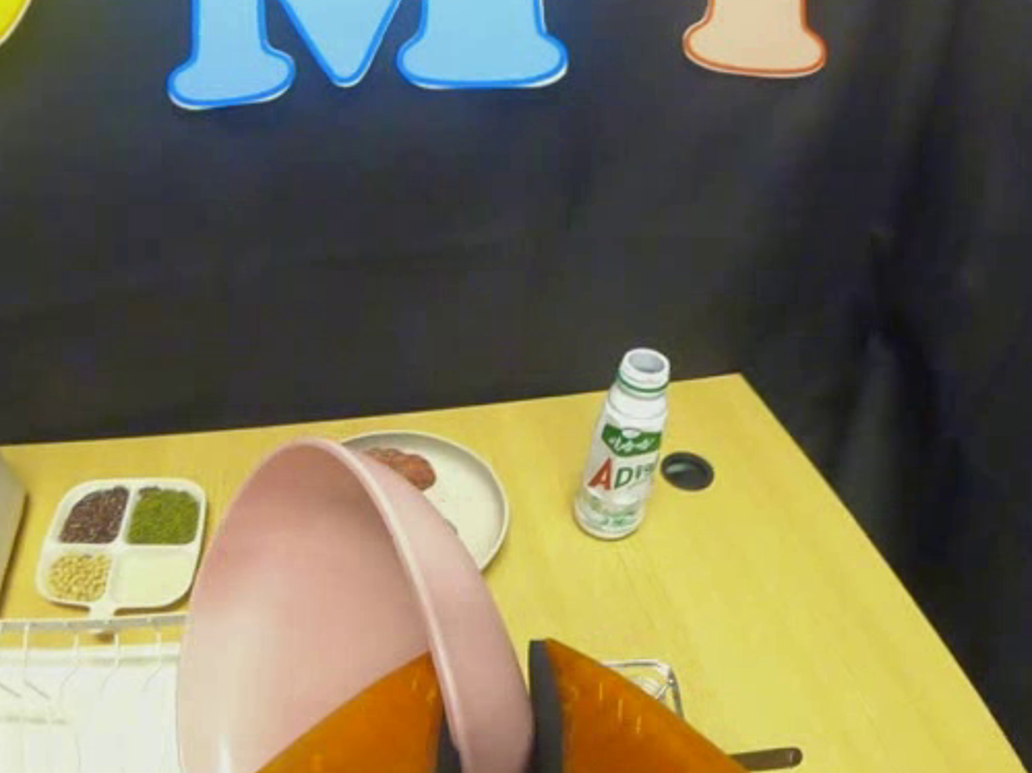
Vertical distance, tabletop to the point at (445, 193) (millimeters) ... 279
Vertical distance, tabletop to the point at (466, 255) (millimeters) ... 205
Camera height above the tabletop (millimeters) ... 475
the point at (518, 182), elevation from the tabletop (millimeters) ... 287
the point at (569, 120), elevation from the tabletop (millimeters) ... 356
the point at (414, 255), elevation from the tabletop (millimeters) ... 209
